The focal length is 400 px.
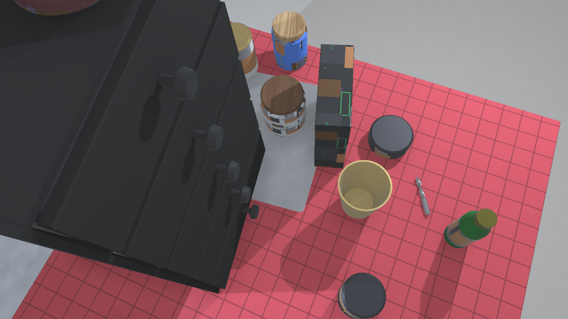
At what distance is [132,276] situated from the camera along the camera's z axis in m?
0.755

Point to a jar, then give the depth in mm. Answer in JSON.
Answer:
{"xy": [290, 40], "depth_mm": 802}

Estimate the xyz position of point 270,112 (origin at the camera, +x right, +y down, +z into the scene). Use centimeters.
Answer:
(-2.6, -8.8, 76.2)

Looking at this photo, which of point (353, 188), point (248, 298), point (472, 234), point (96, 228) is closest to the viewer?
point (96, 228)

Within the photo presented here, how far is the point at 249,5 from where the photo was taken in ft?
6.530

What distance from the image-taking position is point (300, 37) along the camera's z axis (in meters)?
0.806

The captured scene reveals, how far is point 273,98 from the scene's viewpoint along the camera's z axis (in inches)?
29.72

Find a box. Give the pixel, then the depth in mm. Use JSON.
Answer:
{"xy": [333, 105], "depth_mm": 649}

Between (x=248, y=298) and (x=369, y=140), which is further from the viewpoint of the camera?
(x=369, y=140)

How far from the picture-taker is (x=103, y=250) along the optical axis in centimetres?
33.7

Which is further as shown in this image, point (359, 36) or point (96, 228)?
point (359, 36)

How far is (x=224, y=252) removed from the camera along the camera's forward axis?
665 mm

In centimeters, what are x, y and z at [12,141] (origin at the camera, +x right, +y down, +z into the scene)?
(-17.4, -1.2, 25.9)

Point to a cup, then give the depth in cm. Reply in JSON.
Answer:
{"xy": [364, 188], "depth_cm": 78.0}

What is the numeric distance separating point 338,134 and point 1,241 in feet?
2.968

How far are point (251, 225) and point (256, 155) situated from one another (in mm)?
137

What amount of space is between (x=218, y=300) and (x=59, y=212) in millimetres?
530

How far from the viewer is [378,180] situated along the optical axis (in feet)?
2.366

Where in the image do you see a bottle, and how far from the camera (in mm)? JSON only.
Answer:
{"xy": [470, 228], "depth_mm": 639}

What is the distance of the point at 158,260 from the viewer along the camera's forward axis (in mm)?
409

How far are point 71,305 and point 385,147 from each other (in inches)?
25.87
